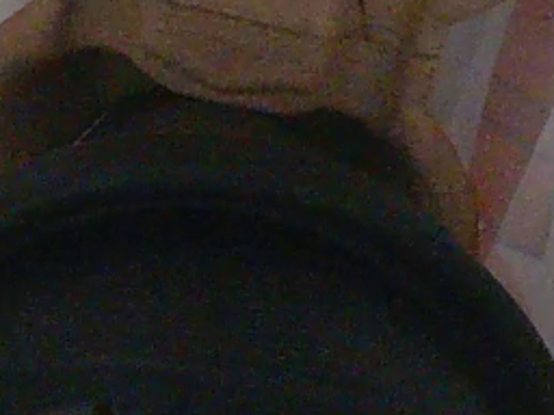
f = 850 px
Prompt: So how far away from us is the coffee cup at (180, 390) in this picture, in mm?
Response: ~71 millimetres

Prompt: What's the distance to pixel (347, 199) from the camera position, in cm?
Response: ~8.6 centimetres

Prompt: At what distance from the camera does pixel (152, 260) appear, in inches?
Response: ~3.2 inches

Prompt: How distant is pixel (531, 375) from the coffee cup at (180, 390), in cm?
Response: ~4.2 centimetres

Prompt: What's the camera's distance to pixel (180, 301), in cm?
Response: ~7.8 centimetres

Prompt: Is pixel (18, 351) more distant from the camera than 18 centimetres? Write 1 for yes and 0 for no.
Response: 0

